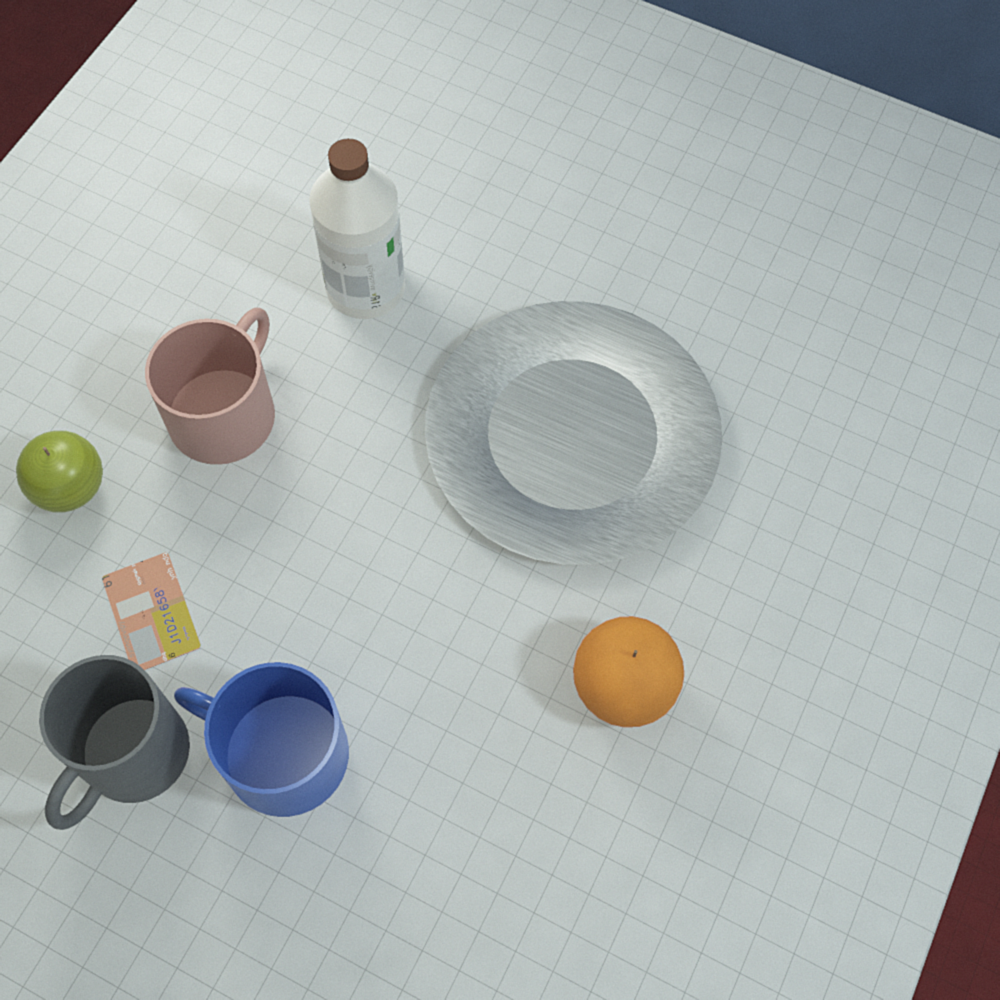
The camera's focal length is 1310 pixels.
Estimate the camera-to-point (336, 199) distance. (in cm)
100.0 centimetres.

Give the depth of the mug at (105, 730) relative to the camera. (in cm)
96.6 centimetres.

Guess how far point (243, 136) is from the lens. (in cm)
120.2 centimetres.

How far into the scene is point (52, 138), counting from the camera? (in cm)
119.8 centimetres.

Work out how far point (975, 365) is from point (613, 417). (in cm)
31.6 centimetres.

